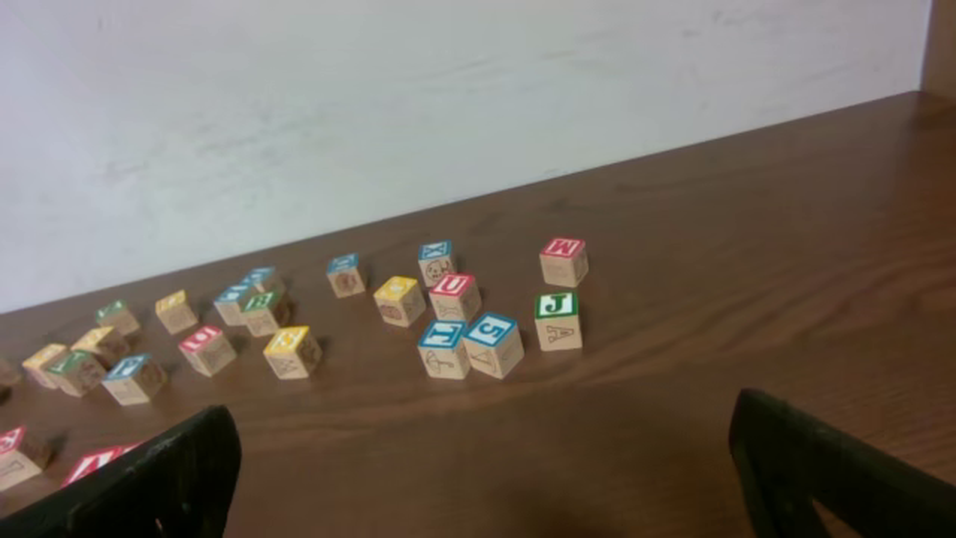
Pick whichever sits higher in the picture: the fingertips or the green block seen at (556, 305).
the green block seen at (556, 305)
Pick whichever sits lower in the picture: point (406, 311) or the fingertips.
the fingertips
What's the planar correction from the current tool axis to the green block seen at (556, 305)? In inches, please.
2.3 right / 3.9 down
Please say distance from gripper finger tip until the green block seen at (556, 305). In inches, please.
10.3
